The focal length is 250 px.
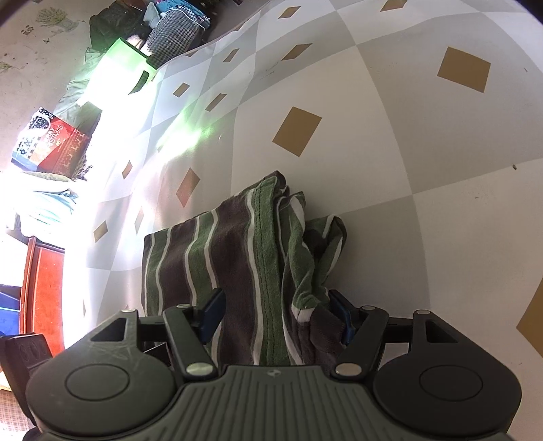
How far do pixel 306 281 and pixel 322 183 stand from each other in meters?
0.095

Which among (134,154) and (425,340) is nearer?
(425,340)

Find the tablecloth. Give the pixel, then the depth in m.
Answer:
(407, 170), 0.151 m

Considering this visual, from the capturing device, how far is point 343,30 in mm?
251

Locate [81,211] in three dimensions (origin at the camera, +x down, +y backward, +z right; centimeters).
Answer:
(-7.1, -58.5, -56.3)

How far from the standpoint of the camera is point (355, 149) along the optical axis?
180 millimetres

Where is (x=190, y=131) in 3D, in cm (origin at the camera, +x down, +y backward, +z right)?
(-18.2, -39.7, -14.4)

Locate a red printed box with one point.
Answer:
(57,142)

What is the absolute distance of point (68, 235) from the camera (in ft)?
1.932

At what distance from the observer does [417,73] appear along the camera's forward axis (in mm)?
153

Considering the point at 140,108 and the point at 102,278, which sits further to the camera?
the point at 140,108

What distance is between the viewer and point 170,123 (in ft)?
1.713

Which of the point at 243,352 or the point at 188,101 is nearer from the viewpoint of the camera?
the point at 243,352

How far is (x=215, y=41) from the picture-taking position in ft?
1.882

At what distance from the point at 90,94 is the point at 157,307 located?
36.85 inches

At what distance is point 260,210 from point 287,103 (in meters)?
0.145

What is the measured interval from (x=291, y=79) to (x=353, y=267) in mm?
220

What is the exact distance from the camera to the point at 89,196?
0.606 m

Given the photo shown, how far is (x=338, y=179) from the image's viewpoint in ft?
0.606
